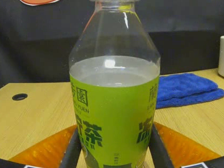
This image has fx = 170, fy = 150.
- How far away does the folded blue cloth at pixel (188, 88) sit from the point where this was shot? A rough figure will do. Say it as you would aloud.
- three hundred seventy-six millimetres
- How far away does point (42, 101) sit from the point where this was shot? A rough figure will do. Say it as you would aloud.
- four hundred thirty-two millimetres
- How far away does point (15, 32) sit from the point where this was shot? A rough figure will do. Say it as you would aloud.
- five hundred twenty-six millimetres
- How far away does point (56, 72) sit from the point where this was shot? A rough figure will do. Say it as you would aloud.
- five hundred eighty millimetres
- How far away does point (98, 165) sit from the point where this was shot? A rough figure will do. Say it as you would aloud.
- one hundred eighteen millimetres
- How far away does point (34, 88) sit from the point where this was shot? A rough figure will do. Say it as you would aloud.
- five hundred twenty-eight millimetres
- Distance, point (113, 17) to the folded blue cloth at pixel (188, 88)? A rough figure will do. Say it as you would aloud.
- three hundred forty-four millimetres
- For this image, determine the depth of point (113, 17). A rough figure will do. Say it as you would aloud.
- eighty-seven millimetres
